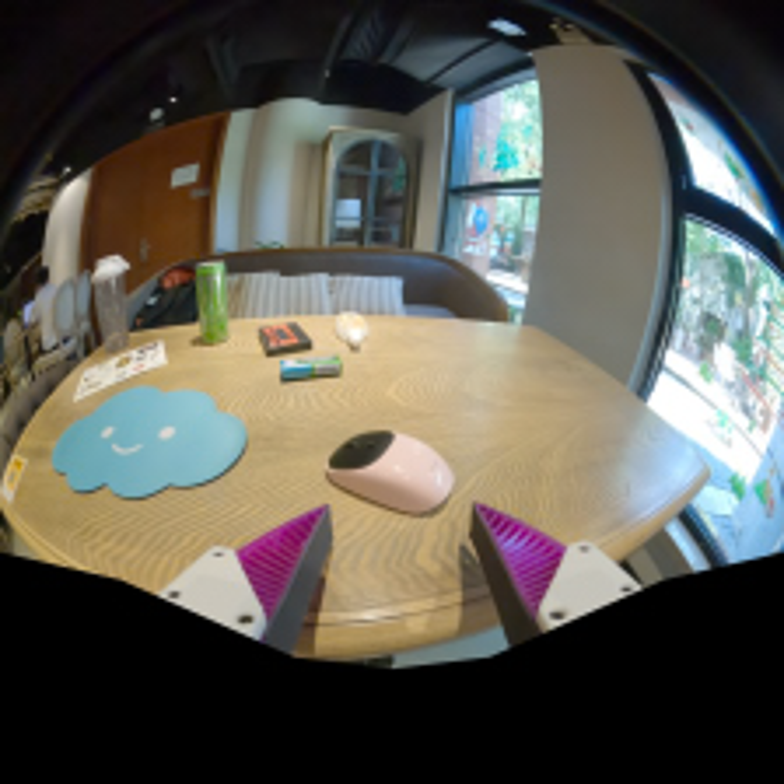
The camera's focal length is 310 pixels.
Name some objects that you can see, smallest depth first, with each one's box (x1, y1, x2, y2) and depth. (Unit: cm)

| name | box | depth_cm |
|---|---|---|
| pink computer mouse | [326, 430, 455, 514] | 22.6 |
| blue green small box | [280, 357, 343, 382] | 39.9 |
| green can | [196, 262, 228, 343] | 43.6 |
| white light bulb | [336, 312, 368, 350] | 54.2 |
| striped cushion | [228, 273, 280, 318] | 120.6 |
| striped cushion | [276, 273, 332, 315] | 124.8 |
| striped cushion | [332, 276, 406, 315] | 131.9 |
| brown leather sofa | [130, 248, 508, 326] | 150.3 |
| glass door cabinet | [322, 130, 416, 248] | 220.2 |

